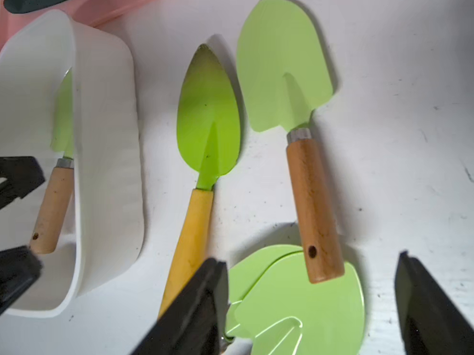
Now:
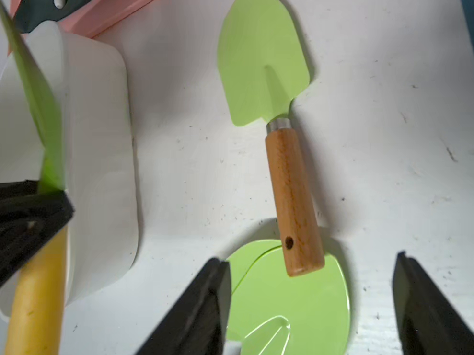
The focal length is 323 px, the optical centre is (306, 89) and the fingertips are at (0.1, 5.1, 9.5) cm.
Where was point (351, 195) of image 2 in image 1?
[369, 206]
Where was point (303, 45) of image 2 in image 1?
[326, 57]
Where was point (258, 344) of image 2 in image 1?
[269, 342]
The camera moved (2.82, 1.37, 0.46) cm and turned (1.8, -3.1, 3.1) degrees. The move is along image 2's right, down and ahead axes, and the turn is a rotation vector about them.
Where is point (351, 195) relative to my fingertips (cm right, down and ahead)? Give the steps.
In image 1: (369, 206)
Lens distortion: small
With the camera's turn undone = (369, 206) rotated by (-1.8, 3.1, -3.1) degrees = (395, 215)
Shift in x = 395 − 351 = 44 px
Pixels from centre = 395 − 306 = 89 px
Depth = (focal length × move right − pixels from centre × move ahead) / shift = (323 × 2.82 − 89 × 0.46) / 44 = (910.86 − 40.94) / 44 = 869.92 / 44 = 19.8 cm
Right of the camera ≈ 2.8 cm
Down from the camera ≈ 6.0 cm
Offset = (right, down, depth) − fingertips = (2.8, 6.0, 19.8) − (0.1, 5.1, 9.5) = (2.7, 0.9, 10.3) cm
Between the fingers? no
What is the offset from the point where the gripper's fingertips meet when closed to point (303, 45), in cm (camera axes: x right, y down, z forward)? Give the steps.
In image 1: (326, 57)
Lens distortion: small
With the camera's turn undone = (326, 57) rotated by (-1.8, 3.1, -3.1) degrees = (342, 66)
Shift in x = 342 − 303 = 39 px
Pixels from centre = 342 − 306 = 36 px
Depth = (focal length × move right − pixels from centre × move ahead) / shift = (323 × 2.82 − 36 × 0.46) / 39 = (910.86 − 16.56) / 39 = 894.3 / 39 = 22.9 cm
Right of the camera ≈ -0.2 cm
Down from the camera ≈ -2.9 cm
Offset = (right, down, depth) − fingertips = (-0.2, -2.9, 22.9) − (0.1, 5.1, 9.5) = (-0.3, -8.0, 13.4) cm
Between the fingers? no
